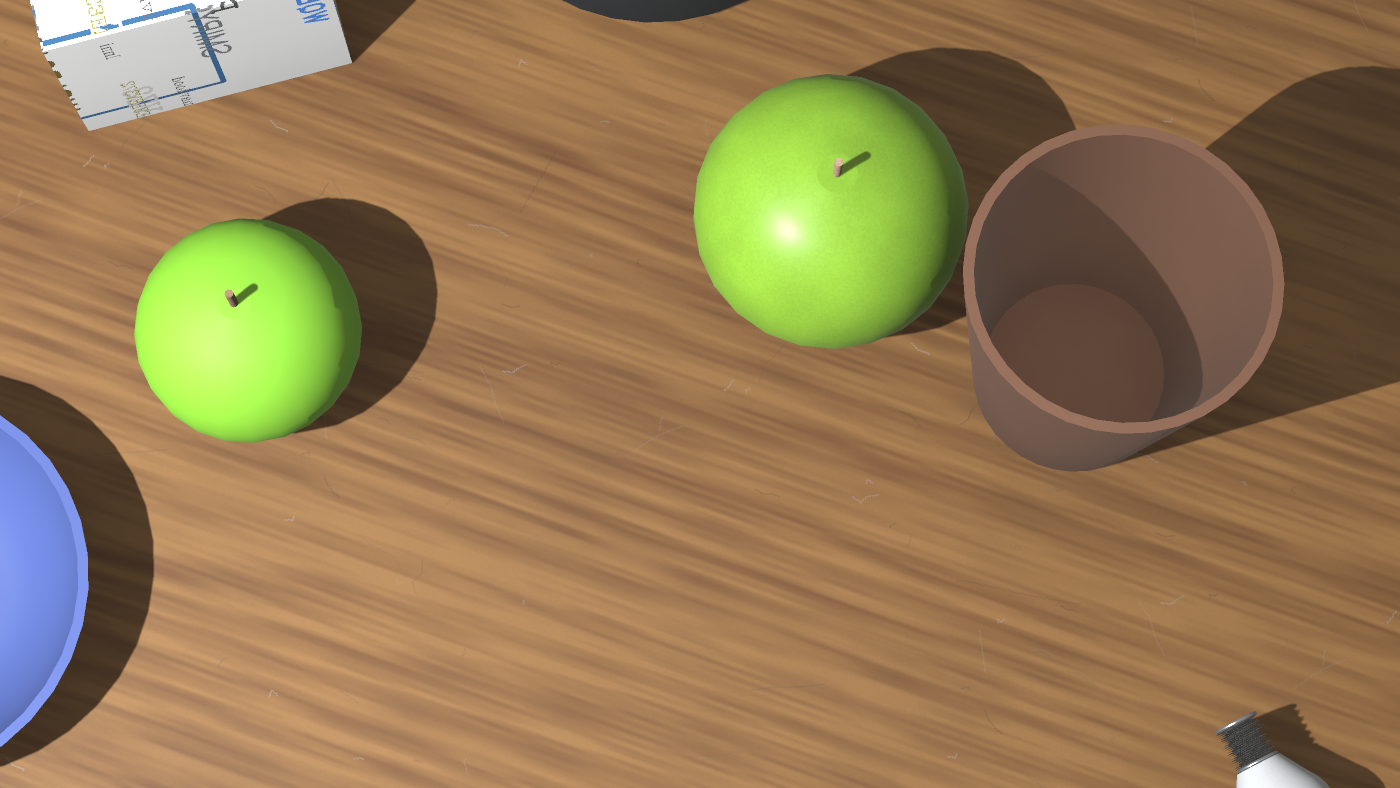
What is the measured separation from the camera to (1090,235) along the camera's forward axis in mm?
889

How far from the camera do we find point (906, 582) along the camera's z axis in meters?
0.905

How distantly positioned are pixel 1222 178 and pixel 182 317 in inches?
11.70

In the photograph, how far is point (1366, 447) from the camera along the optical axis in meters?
0.916

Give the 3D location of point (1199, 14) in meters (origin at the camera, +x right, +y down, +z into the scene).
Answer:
(0.158, -0.120, 0.949)

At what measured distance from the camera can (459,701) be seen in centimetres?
89.5

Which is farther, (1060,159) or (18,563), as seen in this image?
(18,563)

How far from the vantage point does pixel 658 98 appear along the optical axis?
94.1 cm

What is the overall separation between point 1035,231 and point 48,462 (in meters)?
0.297

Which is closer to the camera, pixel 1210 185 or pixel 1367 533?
pixel 1210 185

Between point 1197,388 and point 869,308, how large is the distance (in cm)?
9.7

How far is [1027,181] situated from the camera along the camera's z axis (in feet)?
2.738

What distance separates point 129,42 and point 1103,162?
28.5cm

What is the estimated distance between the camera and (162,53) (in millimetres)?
892

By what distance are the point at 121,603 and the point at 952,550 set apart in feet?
0.823

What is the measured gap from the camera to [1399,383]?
36.24 inches

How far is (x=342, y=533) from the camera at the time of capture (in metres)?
0.907

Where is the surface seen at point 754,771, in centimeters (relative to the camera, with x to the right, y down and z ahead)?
(1.6, 11.2, 89.1)

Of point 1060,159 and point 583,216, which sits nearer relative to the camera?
point 1060,159

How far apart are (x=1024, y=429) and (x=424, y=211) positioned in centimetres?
20.3

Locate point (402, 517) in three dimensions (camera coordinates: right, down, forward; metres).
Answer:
(-0.090, 0.037, 0.908)
